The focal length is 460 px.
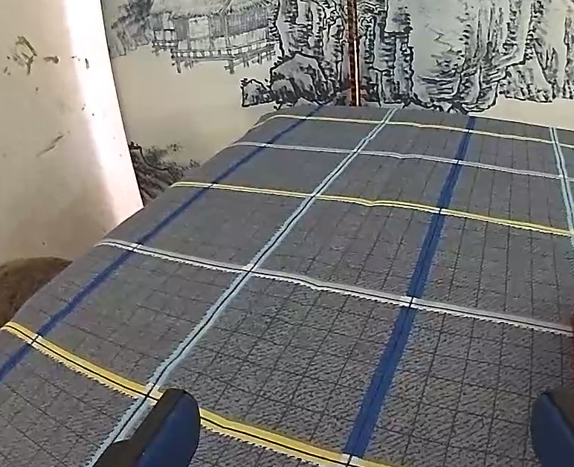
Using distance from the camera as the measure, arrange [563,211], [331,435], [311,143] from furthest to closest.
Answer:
[311,143] > [563,211] > [331,435]

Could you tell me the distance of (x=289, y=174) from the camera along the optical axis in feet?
1.398

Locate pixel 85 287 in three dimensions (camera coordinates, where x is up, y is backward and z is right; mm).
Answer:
(-35, -300, -143)

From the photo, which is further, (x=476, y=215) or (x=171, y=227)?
(x=171, y=227)

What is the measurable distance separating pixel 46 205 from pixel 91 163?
14.1 centimetres

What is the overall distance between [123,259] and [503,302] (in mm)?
262

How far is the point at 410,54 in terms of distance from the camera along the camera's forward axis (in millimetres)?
640

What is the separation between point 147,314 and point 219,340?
0.057 meters

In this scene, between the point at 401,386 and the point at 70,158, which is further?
the point at 70,158

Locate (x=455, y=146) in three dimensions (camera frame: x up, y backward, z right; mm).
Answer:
(93, -451, 173)

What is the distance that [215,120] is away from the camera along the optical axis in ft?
2.688

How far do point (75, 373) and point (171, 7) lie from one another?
0.698 m

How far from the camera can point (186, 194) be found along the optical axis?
414 mm

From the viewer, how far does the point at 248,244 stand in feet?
1.058

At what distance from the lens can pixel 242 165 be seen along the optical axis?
0.458 meters

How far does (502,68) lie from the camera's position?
596mm

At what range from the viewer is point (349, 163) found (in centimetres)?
43.4

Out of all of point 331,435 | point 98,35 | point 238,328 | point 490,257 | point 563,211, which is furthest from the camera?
point 98,35

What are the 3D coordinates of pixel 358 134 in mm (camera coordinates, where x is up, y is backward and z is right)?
(113, -509, 79)

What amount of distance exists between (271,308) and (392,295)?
7.0 cm

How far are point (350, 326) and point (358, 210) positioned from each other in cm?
13.1

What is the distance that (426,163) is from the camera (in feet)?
1.363

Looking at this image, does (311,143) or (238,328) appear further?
(311,143)
